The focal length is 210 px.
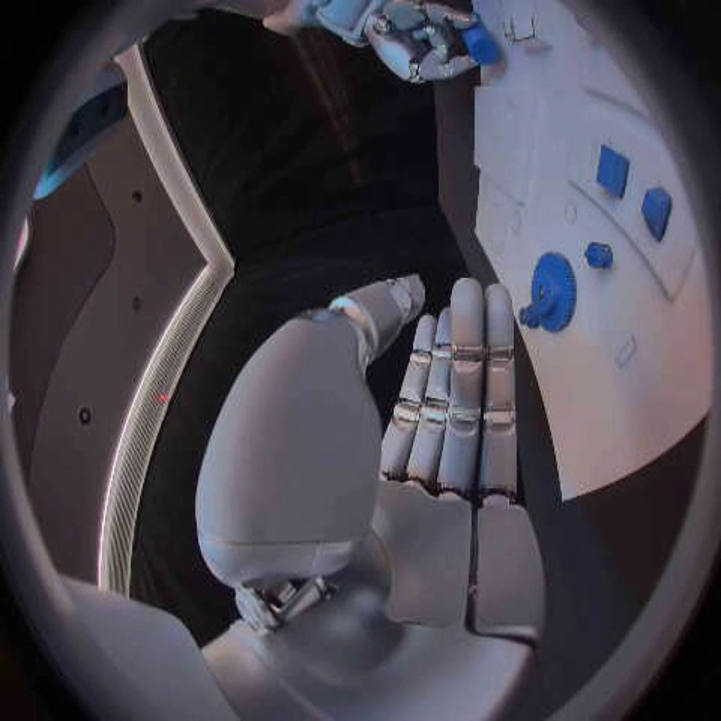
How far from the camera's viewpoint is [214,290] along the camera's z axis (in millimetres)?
1224

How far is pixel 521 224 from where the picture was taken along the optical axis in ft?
0.60

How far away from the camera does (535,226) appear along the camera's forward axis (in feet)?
0.51

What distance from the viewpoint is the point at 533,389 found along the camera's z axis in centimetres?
21.2

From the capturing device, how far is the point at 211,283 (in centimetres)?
120.8

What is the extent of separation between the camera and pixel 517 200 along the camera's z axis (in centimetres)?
17.8

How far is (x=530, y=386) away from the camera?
21.9cm

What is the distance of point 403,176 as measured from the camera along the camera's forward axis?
787 mm

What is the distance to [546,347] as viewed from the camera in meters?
0.17

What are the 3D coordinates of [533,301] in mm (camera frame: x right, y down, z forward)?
(173, -49, 162)

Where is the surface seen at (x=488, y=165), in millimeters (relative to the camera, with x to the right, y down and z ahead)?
(193, -240, 225)

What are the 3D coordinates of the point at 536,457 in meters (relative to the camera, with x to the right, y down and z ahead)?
(0.224, 0.100, 0.197)
